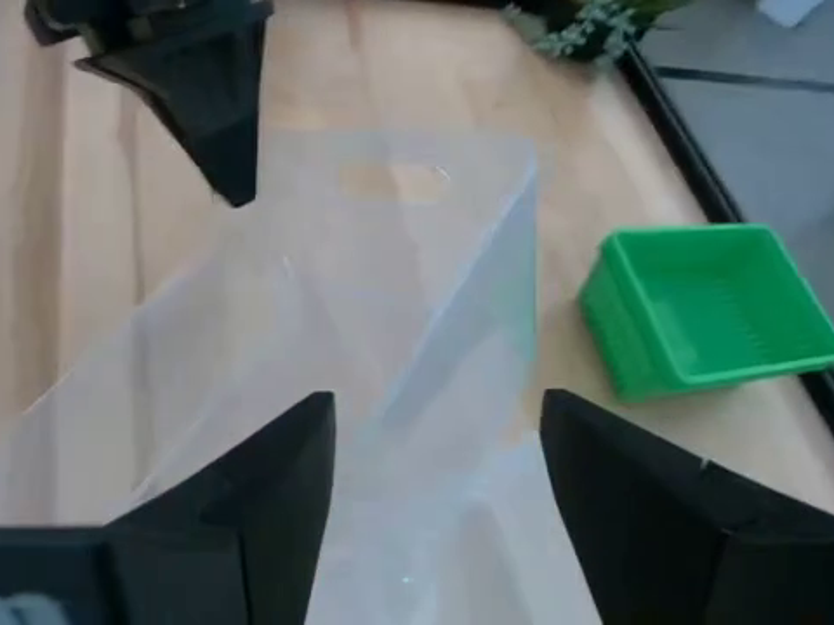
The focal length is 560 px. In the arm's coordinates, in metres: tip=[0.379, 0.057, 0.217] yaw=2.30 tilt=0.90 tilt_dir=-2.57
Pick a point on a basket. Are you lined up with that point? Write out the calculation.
Basket: pixel (706, 320)
Spot straight below the gripper: (321, 555)
Error right in the picture ~ 0.284 m
Error up in the picture ~ 0.175 m
Picture right, in the arm's axes = (cos(yaw), sin(yaw)) = (cos(2.30), sin(2.30)) = (-0.666, 0.746)
Picture up, in the arm's axes = (-sin(yaw), cos(yaw)) = (-0.746, -0.666)
Move = error right * picture right + error up * picture up = 0.284 * (-0.666, 0.746) + 0.175 * (-0.746, -0.666) = (-0.320, 0.095) m
Target = tip + move = (0.379, 0.057) + (-0.320, 0.095) = (0.059, 0.152) m
Distance to move = sqrt((-0.320)**2 + 0.095**2) = 0.334 m
Lined up (within 0.02 m)? 0.334 >= 0.02, so no
